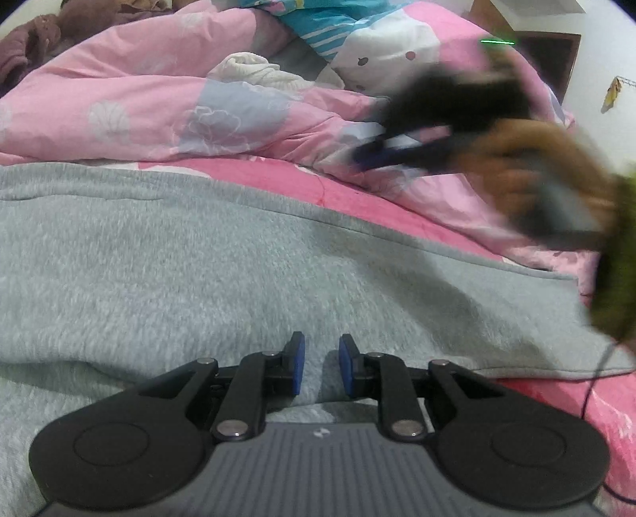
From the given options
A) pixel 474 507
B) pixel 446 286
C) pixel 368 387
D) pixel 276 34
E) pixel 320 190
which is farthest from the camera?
pixel 276 34

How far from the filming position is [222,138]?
0.344 m

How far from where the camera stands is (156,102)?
26.8 centimetres

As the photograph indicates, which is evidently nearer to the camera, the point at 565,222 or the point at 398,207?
the point at 565,222

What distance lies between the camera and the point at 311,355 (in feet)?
0.477

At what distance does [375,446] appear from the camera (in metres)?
0.055

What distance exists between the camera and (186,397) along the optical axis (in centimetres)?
6.9

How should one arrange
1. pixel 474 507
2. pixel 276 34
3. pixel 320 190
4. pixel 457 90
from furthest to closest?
pixel 276 34 > pixel 320 190 > pixel 457 90 > pixel 474 507

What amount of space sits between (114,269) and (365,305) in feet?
0.516

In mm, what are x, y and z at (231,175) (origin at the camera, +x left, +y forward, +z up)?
(102, 316, 112)

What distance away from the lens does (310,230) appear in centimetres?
25.0

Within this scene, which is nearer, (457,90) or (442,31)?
(457,90)

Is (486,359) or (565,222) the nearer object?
(565,222)

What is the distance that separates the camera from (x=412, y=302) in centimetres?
21.0

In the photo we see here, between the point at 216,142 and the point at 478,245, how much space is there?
15.28 inches

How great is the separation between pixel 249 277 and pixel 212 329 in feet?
0.175

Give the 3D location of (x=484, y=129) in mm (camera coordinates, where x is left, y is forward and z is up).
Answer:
(-112, 164, 98)

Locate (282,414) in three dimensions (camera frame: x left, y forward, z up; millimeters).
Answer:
(16, 114, -59)

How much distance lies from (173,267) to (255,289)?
0.052 m

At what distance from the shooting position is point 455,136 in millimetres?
178

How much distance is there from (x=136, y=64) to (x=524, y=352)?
0.628 metres

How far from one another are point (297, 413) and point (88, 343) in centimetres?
9.1

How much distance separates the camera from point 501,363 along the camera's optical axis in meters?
0.177
